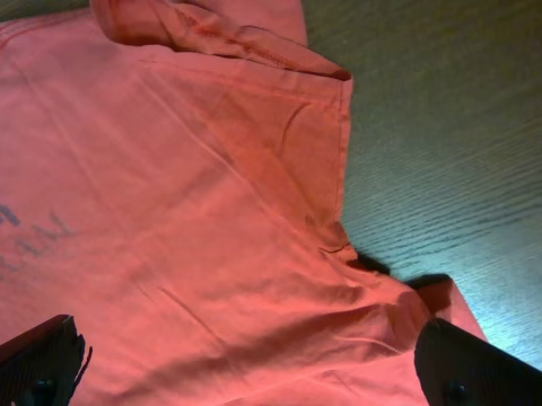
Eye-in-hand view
**Can you see if the T-shirt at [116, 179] is left of the fingertips? (Y/N)**
Y

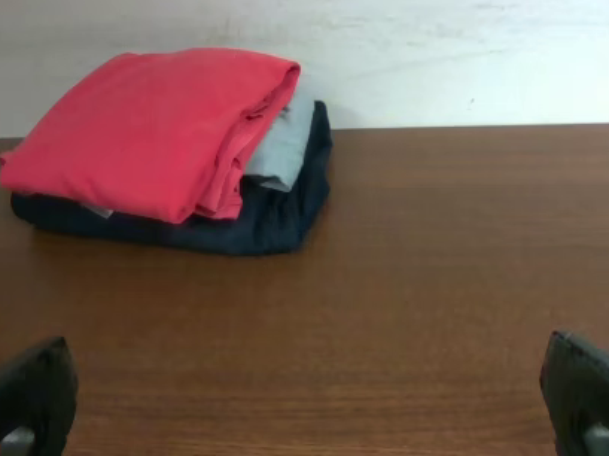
**Can you see if the navy garment at [273, 224] is left of the fingertips? (Y/N)**
Y

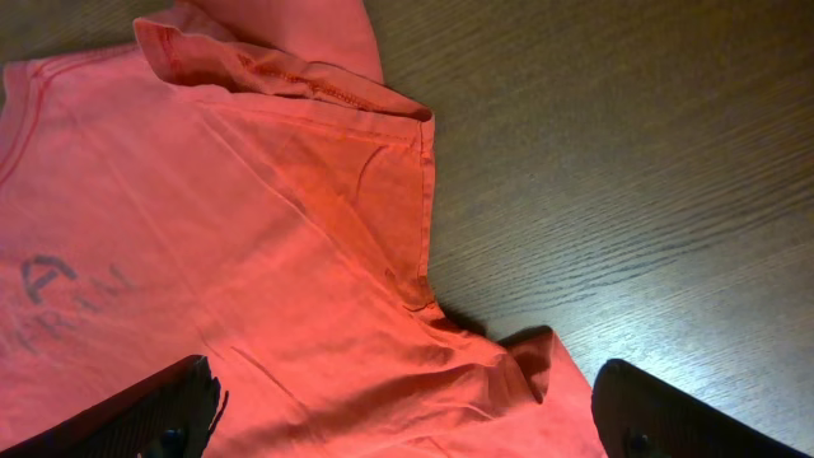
**Can you see if the T-shirt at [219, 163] is left of the fingertips? (Y/N)**
Y

